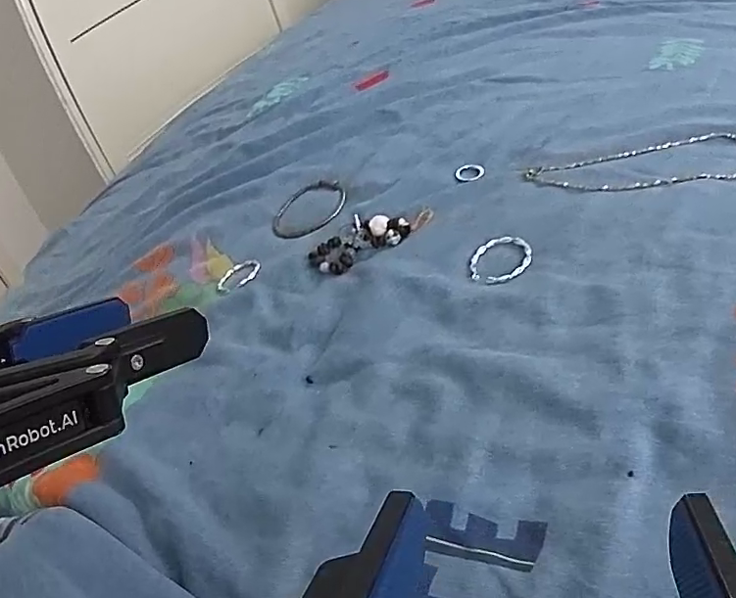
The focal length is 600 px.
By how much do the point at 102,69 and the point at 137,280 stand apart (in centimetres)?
95.2

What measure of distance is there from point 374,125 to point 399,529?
0.544m

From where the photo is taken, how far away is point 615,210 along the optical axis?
365 mm

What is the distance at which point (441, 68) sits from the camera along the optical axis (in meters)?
0.662

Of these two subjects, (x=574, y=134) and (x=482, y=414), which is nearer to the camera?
(x=482, y=414)

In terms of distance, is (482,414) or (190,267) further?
(190,267)

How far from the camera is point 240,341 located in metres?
0.435

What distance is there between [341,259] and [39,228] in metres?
1.698

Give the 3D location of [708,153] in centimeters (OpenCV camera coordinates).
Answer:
(24.2, -11.4, 38.4)

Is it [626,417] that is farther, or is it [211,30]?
[211,30]

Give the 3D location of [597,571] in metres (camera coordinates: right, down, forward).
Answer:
(0.090, 0.113, 0.217)

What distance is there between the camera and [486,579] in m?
0.239

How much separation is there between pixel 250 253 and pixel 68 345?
286 mm

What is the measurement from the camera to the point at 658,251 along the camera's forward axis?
32.7 cm

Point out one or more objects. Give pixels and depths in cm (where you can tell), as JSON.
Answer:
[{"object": "bed", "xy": [632, 8], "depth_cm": 65.6}, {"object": "chain", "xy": [652, 169]}]

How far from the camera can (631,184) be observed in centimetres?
38.5

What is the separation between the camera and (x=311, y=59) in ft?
3.014

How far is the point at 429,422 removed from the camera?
12.24 inches
